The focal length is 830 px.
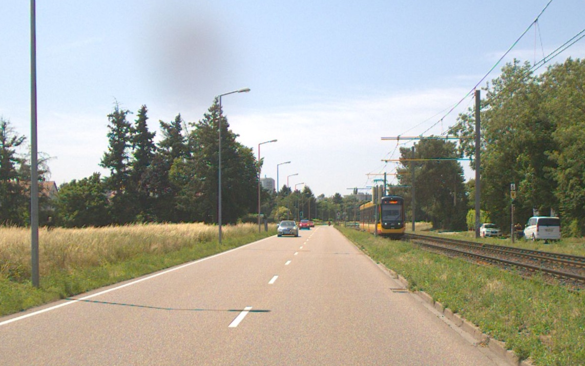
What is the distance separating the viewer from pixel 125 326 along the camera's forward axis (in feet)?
40.4

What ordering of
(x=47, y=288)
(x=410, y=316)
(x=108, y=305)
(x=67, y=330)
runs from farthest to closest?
(x=47, y=288) > (x=108, y=305) > (x=410, y=316) > (x=67, y=330)

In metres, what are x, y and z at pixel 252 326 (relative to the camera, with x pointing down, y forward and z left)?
(2.04, 12.38, 0.59)

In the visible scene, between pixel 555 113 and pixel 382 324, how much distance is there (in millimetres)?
52192

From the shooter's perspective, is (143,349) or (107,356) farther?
(143,349)

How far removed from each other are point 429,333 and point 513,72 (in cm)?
7168

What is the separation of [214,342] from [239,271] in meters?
14.8

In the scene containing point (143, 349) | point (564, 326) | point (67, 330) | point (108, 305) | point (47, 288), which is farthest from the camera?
point (47, 288)

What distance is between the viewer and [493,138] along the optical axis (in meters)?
75.6

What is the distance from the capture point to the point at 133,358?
9.35m

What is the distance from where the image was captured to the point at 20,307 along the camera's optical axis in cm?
1460

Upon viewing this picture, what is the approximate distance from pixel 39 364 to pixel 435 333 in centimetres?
528

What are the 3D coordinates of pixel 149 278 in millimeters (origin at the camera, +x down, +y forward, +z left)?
(2486, 22814, 3906)

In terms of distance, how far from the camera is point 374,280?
22405mm

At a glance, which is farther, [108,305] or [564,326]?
[108,305]

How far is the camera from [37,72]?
58.6 ft

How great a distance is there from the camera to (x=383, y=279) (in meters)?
22.8

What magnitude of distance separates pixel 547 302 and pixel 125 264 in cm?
1634

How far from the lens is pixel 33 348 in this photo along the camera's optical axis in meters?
10.2

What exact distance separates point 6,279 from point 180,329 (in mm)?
6600

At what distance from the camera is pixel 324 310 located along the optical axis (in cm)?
1470

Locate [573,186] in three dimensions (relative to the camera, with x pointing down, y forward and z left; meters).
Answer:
(0.20, 58.14, -20.07)

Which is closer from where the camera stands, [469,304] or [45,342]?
[45,342]
